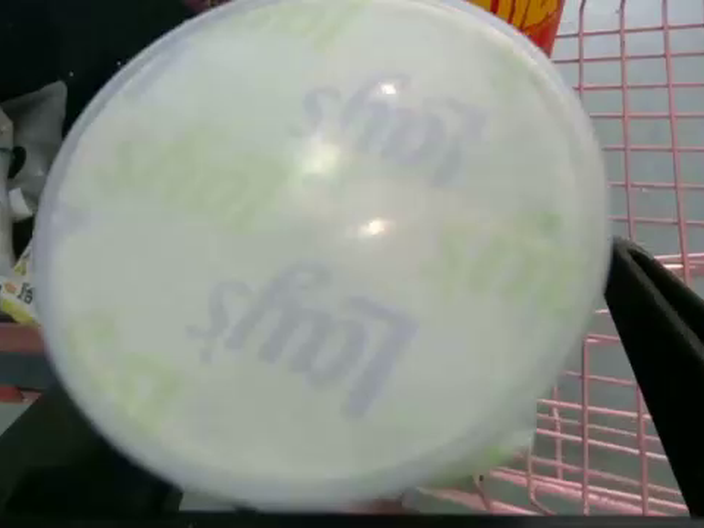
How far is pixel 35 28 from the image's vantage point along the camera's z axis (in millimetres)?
525

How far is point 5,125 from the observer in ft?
1.817

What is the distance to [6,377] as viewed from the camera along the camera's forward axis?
3.432ft

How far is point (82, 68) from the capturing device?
0.573 m

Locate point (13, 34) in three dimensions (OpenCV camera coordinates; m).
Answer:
(-0.369, -0.251, 0.539)

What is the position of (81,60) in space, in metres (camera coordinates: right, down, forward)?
(-0.310, -0.234, 0.563)

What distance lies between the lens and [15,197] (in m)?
0.538

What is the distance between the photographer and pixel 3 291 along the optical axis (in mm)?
497

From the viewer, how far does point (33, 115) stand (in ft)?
1.915

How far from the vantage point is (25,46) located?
553 mm

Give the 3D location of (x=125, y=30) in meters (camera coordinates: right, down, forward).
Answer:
(-0.235, -0.244, 0.509)

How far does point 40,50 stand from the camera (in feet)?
1.828
